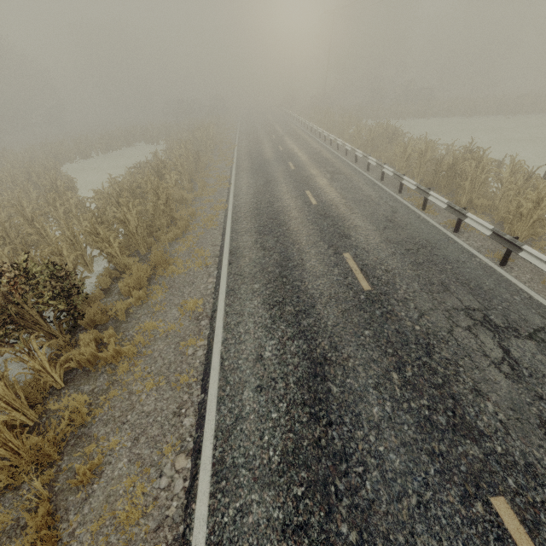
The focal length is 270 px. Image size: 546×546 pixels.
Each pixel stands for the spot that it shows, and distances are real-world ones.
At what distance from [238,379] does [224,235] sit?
6179 mm

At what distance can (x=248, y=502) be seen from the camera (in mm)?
3521

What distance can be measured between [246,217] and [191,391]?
752cm

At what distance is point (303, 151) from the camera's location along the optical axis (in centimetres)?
2012

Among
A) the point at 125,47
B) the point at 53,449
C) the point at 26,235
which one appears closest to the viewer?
the point at 53,449

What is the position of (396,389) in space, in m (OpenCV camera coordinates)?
(2.05, 1.93, 4.53)

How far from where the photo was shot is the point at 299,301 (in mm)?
6551

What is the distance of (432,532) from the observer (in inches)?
122

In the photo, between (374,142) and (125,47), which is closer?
(374,142)

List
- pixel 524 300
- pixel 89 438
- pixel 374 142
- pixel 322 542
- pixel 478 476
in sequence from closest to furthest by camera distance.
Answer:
1. pixel 322 542
2. pixel 478 476
3. pixel 89 438
4. pixel 524 300
5. pixel 374 142

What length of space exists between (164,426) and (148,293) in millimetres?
4079

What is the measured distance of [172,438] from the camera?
4.44m

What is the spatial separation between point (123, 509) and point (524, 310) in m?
8.11

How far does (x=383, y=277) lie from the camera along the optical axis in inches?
276

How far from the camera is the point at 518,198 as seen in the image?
25.7 feet

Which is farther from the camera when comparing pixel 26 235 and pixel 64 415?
pixel 26 235

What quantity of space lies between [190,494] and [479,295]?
6.87m

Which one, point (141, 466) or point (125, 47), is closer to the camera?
point (141, 466)

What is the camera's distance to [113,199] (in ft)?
39.2

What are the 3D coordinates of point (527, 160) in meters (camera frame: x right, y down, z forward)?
(16.47, -7.26, 17.66)

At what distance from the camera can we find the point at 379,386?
15.1 feet

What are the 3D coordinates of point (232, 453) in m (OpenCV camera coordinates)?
(-0.60, 2.66, 4.02)
